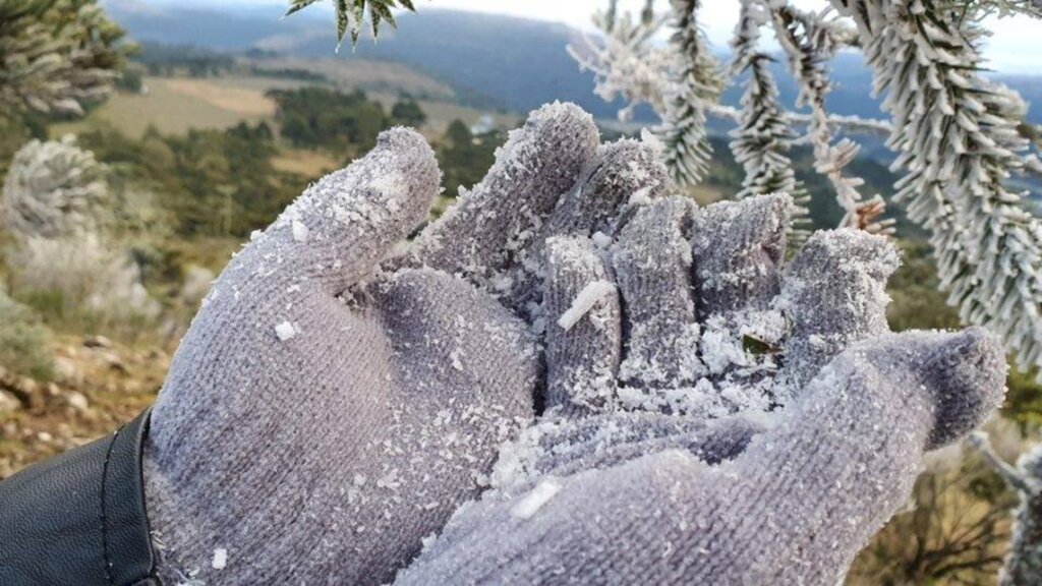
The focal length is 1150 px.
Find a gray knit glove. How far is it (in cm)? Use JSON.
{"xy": [717, 409], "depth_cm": 28.8}
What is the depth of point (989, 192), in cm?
27.3
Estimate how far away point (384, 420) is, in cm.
29.3
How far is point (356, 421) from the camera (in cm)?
28.9
